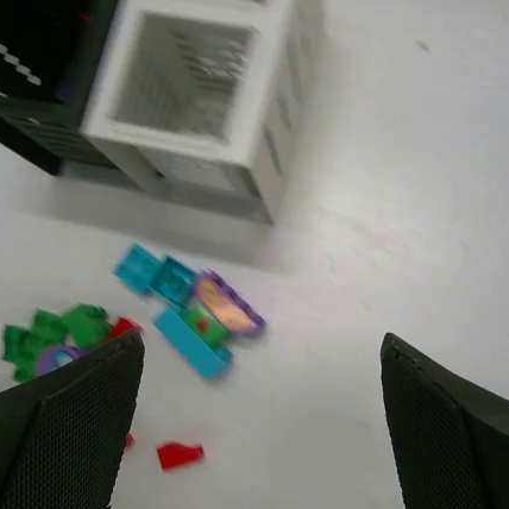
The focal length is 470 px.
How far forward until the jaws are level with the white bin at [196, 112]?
Roughly 284 mm

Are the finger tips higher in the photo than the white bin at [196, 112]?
No

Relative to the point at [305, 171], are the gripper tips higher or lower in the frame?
Lower

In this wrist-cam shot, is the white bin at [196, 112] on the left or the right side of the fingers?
Left

